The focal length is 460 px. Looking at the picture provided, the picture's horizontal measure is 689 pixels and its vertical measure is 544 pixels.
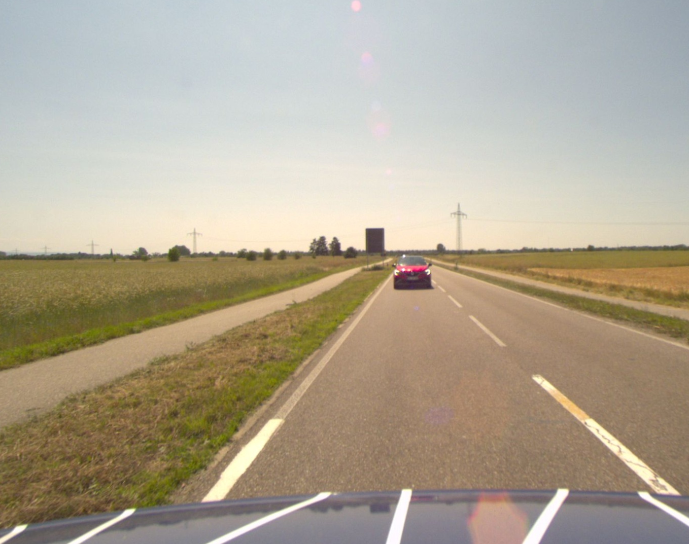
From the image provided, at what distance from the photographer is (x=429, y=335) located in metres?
9.37

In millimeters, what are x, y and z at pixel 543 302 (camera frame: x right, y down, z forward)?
(6773, 1039, 14779)

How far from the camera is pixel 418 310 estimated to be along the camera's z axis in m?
13.5

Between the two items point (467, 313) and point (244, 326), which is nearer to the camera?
point (467, 313)

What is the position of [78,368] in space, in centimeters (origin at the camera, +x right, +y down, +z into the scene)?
(-490, 180, 958)

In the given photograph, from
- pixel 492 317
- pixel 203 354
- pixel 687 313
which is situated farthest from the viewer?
pixel 687 313

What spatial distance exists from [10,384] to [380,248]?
48591 millimetres

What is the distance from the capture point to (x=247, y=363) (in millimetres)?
7760

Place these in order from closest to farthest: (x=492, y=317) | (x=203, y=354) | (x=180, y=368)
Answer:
(x=180, y=368), (x=203, y=354), (x=492, y=317)

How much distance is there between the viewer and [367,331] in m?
10.4

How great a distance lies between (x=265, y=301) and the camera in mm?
22154

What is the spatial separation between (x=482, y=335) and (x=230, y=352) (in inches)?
195

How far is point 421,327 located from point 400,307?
4.30m

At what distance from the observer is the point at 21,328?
12088 millimetres

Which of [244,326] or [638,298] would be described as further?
[638,298]

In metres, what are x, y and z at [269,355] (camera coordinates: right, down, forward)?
(-1.21, 1.42, 8.25)

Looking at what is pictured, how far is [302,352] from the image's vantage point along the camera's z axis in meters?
8.33

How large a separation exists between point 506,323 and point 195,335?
792 centimetres

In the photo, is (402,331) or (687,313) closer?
(402,331)

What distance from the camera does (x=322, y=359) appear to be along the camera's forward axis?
7.83m

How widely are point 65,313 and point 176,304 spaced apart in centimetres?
550

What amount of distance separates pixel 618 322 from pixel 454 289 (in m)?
10.9

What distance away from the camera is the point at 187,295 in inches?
804
